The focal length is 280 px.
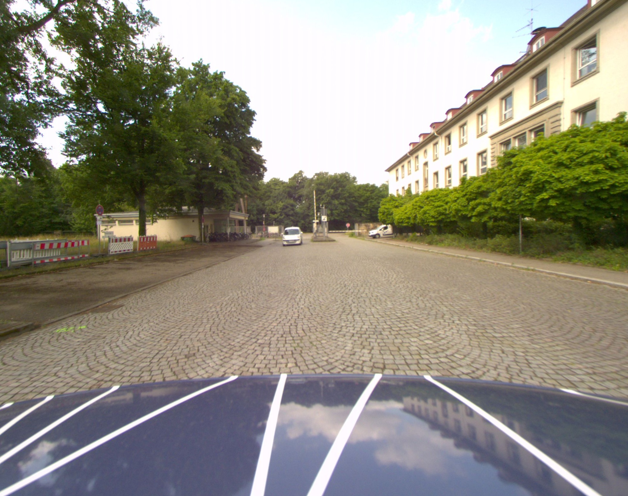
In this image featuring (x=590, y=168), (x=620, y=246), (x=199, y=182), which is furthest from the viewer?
(x=199, y=182)

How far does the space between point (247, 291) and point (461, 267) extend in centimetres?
894

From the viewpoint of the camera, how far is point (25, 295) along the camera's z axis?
695 cm

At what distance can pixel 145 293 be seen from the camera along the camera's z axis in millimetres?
7709

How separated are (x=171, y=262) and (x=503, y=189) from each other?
16310 mm

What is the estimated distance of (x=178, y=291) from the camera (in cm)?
799

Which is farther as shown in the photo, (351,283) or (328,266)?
(328,266)

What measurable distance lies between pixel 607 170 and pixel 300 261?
11.4 meters

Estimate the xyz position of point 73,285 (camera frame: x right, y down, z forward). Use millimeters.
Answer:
(-7881, 1224, 8381)

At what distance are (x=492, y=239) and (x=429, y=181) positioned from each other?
20.0 m

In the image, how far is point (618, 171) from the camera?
994 centimetres

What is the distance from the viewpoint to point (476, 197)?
16.7 metres

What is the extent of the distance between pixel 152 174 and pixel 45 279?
11996 millimetres

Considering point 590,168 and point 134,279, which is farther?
point 590,168

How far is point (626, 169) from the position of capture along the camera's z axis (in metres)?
9.80

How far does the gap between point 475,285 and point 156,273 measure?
11276 millimetres

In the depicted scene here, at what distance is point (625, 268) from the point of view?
9644 millimetres

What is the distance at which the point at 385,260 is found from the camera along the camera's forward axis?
1417 centimetres

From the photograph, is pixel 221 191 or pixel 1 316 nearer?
pixel 1 316

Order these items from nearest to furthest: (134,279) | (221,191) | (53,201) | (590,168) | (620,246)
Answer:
(134,279), (590,168), (620,246), (221,191), (53,201)

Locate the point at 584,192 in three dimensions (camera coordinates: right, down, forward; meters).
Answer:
(8.62, -1.83, 9.97)

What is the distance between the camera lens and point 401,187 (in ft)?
155

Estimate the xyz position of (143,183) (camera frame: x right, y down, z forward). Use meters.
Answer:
(-11.40, -4.29, 17.34)
